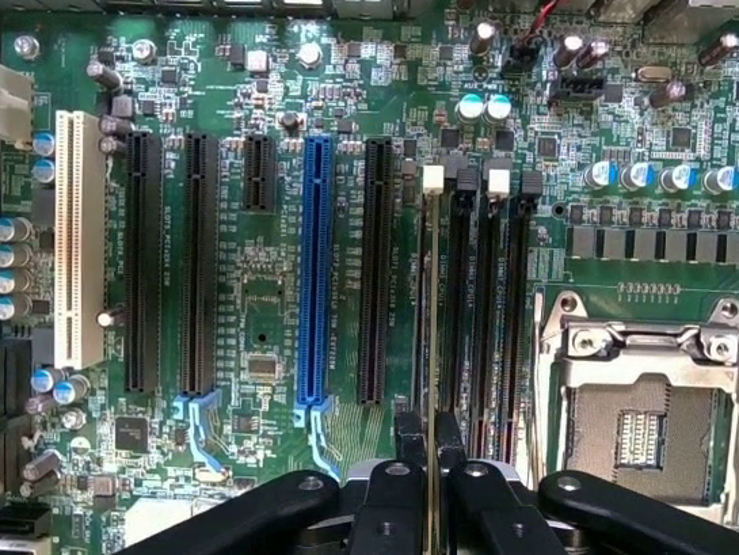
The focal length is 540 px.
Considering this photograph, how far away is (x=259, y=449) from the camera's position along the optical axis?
0.193m

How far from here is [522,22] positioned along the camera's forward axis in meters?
0.180

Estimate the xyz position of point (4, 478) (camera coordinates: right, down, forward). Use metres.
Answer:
(-0.125, 0.069, 0.185)

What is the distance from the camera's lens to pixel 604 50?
168 millimetres

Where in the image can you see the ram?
(433,314)

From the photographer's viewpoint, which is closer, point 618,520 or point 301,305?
point 618,520

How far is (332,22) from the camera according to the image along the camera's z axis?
0.604 ft

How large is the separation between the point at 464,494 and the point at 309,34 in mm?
156

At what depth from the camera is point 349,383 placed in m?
0.191

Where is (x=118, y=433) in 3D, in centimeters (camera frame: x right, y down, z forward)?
(-9.1, 5.7, 19.5)

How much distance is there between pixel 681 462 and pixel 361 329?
0.122 metres

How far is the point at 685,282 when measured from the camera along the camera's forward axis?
0.597ft

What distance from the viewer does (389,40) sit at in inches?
7.23

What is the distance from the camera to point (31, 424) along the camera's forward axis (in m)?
0.195

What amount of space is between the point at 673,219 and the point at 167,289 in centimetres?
17.9

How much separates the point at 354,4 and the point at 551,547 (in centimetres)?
16.4

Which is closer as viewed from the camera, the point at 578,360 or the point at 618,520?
the point at 618,520

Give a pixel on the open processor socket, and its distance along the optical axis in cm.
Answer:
[642, 421], 18.3 cm

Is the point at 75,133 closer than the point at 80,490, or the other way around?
the point at 75,133
